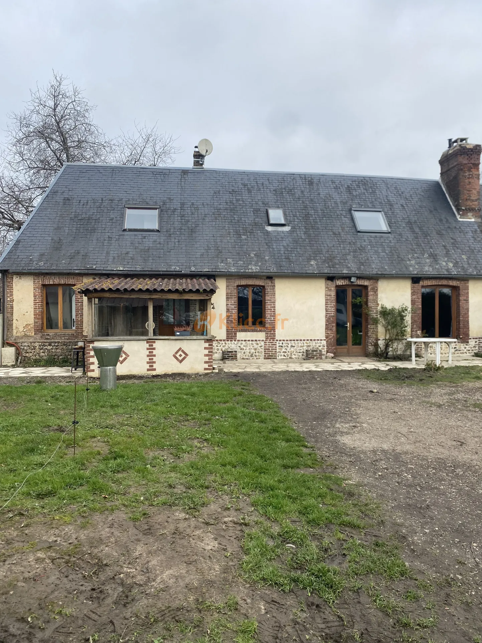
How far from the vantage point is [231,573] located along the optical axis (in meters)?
2.71

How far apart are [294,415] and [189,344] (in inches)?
188

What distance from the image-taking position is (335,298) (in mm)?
13711

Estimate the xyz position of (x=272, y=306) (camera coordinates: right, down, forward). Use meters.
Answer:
(1.04, -0.49, 13.23)

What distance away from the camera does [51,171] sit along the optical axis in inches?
811

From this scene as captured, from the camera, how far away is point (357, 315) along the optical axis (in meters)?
14.0

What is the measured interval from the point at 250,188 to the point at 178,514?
13993mm

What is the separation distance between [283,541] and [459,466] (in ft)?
8.87

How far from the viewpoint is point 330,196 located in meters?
15.8

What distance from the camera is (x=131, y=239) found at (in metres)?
13.5

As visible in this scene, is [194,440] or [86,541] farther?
[194,440]

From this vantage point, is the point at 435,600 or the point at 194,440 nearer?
the point at 435,600

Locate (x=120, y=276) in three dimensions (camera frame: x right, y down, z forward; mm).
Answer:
(-3810, -1434, 12672)

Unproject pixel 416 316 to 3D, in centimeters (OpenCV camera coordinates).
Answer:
(611, -17, 1390)

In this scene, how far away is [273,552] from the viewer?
2.93 meters

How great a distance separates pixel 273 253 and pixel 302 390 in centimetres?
612

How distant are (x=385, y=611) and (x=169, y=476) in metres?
2.42

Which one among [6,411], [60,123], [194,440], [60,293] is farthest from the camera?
[60,123]

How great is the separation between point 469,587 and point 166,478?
2732 mm

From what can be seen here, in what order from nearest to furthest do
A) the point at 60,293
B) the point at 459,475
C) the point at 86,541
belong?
the point at 86,541 → the point at 459,475 → the point at 60,293

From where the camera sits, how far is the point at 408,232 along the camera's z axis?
1489 cm

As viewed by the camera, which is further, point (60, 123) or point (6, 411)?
point (60, 123)

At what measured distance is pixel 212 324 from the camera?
42.9 feet
